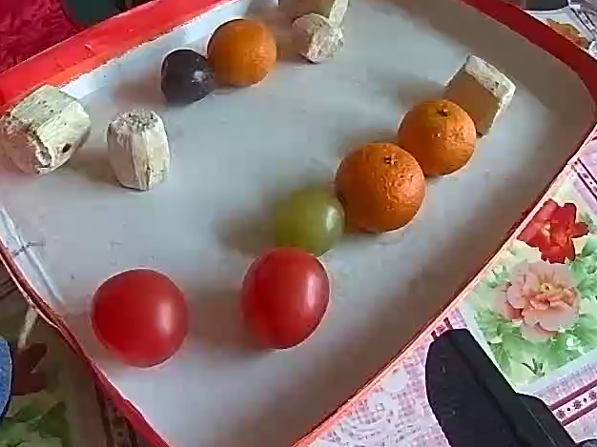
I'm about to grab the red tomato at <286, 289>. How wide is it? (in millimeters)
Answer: 29 millimeters
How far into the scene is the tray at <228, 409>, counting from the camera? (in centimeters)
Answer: 18.4 centimeters
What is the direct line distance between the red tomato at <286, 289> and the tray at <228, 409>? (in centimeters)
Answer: 4.5 centimeters
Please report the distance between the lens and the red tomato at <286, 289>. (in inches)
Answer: 7.2 inches
